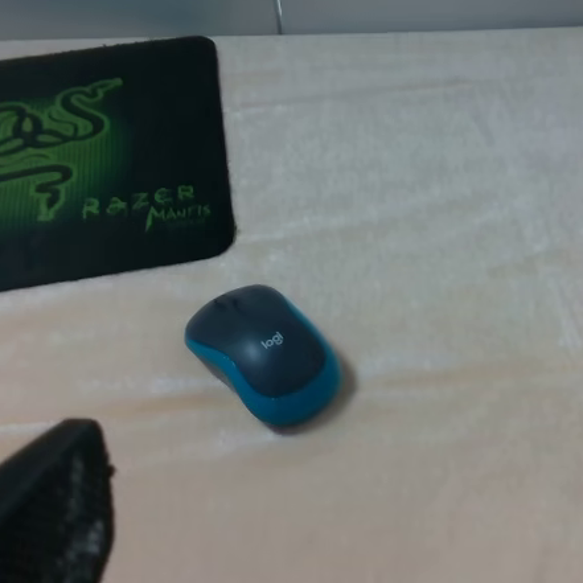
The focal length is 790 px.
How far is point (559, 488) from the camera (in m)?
0.378
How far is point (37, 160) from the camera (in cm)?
55.4
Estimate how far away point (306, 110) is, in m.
0.589
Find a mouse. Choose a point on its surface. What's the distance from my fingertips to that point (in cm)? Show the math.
Where the fingertips would meet: at (414, 475), depth ≈ 12.0 cm
Mouse: at (262, 352), depth ≈ 39.5 cm
Forward = object depth − fingertip depth = 39.5 − 12.0 = 27.5 cm
Right of the fingertips ≈ -6.5 cm
Down from the fingertips ≈ 1.0 cm
Straight-line distance = √(forward² + right² + down²) = √(27.5² + (-6.5)² + 1.0²) = 28.3 cm
